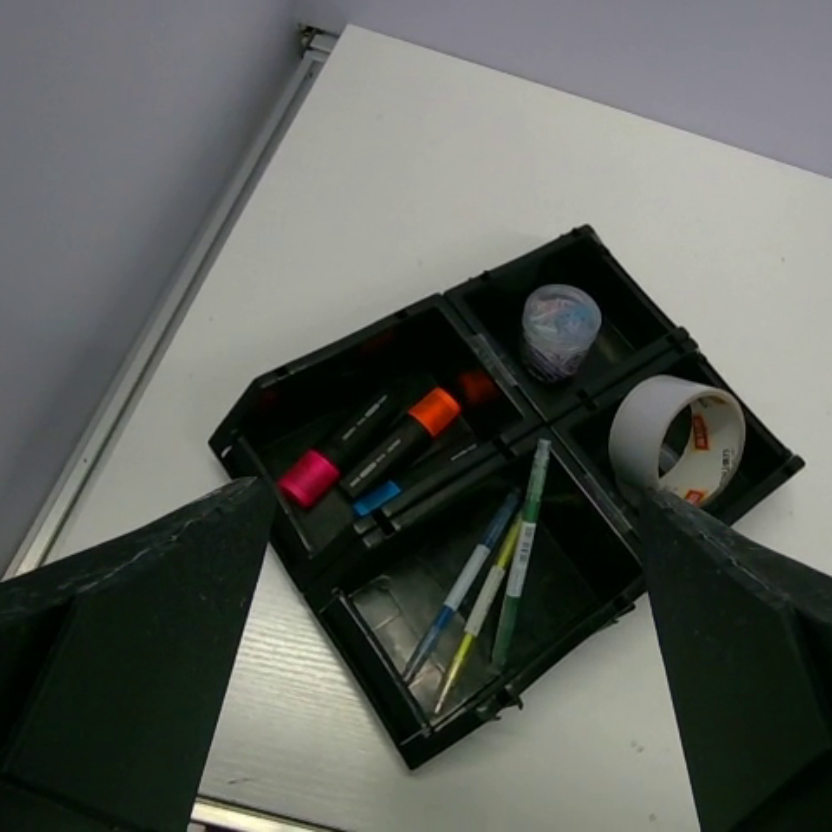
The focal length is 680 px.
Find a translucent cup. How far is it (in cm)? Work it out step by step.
Position in the image: (560, 330)
Endpoints: (522, 316), (590, 350)
Span in pixels = √((590 − 522)² + (350 − 316)²) = 76 px
Real span ≈ 5.7 cm
Distance from the camera = focal length × real span ÷ span in pixels = 680 × 5.7 ÷ 76 = 51.0 cm
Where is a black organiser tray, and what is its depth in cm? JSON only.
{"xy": [255, 418], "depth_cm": 43.9}
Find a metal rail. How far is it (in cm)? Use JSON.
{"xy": [184, 295], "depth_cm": 53.4}
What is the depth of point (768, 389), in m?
0.586
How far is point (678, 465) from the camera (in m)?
0.507
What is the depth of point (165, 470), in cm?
46.2
